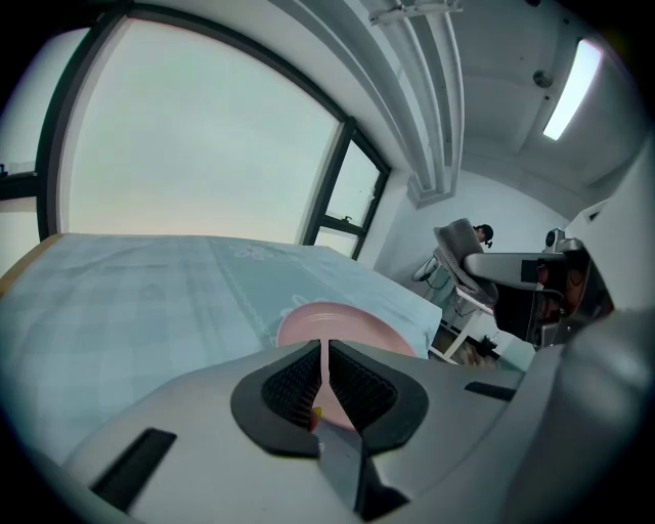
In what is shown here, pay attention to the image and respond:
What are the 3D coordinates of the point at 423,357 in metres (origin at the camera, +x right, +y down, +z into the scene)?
(0.217, 0.216, 0.286)

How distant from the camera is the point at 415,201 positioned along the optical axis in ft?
7.396

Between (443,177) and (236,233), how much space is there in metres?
2.602

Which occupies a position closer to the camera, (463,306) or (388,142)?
(388,142)

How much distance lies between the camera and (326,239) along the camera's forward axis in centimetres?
161.4

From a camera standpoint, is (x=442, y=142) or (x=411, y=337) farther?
(x=442, y=142)

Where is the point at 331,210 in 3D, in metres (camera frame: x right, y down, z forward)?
(0.032, -0.515, 1.460)

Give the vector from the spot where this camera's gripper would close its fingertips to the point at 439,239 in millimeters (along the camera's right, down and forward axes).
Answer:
(124, -81, 48)

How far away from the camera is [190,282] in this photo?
267 millimetres

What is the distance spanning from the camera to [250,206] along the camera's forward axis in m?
0.927

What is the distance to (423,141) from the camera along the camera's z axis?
1224 mm

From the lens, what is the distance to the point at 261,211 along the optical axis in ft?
3.295

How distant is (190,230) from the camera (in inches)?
28.01

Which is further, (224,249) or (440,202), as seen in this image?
(440,202)

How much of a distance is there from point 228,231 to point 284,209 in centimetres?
43.8

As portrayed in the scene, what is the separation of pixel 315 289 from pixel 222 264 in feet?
0.912

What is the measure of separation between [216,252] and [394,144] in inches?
65.78

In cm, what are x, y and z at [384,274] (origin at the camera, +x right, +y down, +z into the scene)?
(98.2, 20.6, 258.7)

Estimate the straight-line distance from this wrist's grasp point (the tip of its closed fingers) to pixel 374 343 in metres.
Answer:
0.230

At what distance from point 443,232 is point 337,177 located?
1284 millimetres

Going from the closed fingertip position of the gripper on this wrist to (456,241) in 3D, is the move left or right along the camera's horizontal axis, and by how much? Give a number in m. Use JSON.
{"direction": "right", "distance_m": 0.138}

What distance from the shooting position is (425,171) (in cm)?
179.3

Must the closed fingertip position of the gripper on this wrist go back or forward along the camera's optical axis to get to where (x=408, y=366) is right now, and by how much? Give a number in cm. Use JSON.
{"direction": "back", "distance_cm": 4.9}

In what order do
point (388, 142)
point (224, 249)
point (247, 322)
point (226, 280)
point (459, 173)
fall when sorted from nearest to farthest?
point (247, 322) → point (226, 280) → point (224, 249) → point (388, 142) → point (459, 173)

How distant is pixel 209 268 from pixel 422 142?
2.071m

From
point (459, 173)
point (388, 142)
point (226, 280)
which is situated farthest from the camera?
point (459, 173)

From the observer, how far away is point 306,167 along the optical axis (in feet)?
3.555
